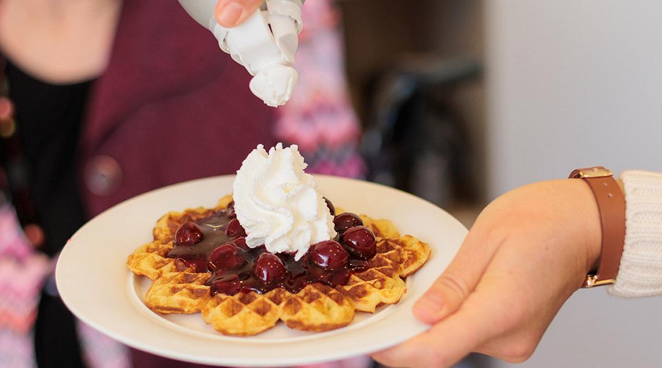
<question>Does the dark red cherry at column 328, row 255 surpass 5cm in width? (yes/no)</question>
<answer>No.</answer>
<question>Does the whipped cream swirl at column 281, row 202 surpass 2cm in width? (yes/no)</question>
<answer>Yes.</answer>
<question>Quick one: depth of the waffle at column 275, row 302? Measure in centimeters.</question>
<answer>50.2cm from the camera.</answer>
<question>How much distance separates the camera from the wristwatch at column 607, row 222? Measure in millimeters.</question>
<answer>That's 512mm.</answer>
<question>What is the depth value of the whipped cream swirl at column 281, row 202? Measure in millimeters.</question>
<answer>Approximately 545mm.</answer>
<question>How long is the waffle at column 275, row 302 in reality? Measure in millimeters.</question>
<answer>That's around 160mm.</answer>
